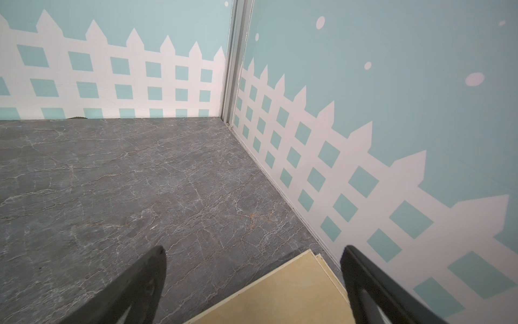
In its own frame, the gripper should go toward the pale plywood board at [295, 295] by 0.05 m to the right and 0.13 m down.
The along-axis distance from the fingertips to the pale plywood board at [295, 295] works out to 0.06 m.
